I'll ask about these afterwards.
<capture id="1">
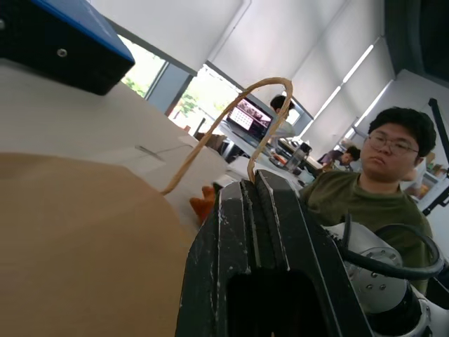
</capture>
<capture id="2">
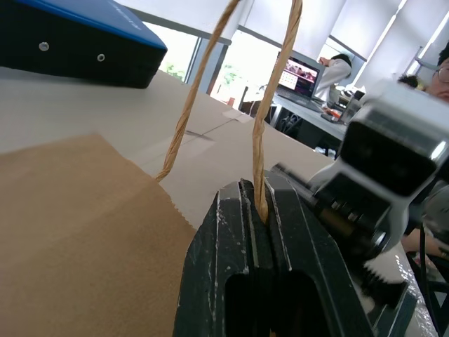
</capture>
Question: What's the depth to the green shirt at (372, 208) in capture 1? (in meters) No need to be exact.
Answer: 0.91 meters

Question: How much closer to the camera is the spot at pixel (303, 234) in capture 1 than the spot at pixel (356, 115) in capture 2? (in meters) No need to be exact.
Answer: 0.06 meters

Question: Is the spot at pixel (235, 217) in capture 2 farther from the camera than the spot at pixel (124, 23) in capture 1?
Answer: no

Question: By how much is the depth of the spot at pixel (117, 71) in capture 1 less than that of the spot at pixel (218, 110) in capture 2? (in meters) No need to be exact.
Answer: 0.12 meters

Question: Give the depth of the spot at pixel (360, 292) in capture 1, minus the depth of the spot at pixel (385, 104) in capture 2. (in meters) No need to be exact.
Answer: 0.13 meters

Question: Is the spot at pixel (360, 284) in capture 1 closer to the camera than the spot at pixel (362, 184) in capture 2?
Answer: no

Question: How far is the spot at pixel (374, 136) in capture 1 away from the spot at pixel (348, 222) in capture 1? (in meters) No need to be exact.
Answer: 0.79 meters

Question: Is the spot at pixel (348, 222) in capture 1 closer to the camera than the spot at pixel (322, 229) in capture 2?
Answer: no

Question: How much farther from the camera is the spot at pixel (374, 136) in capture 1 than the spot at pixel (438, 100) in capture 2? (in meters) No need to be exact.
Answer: 0.81 meters

